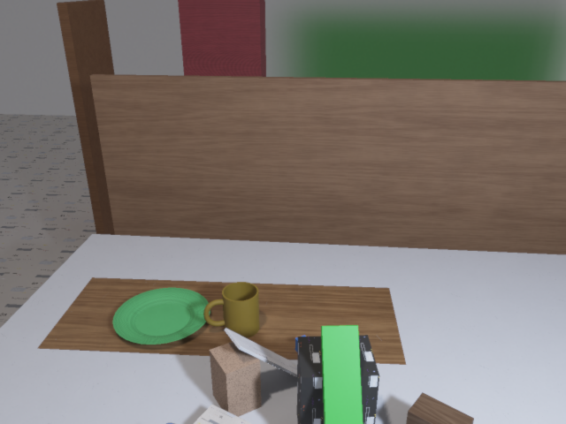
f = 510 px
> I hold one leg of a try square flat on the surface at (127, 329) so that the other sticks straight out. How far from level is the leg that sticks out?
Approx. 73°.
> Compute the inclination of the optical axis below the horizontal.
Approx. 24°.
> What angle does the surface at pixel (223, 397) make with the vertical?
Approx. 0°.
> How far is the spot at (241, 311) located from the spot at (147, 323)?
Approx. 199mm.
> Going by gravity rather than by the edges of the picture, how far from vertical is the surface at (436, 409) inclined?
Approx. 90°.
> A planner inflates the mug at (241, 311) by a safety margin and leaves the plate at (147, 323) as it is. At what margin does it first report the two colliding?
Approx. 14mm.
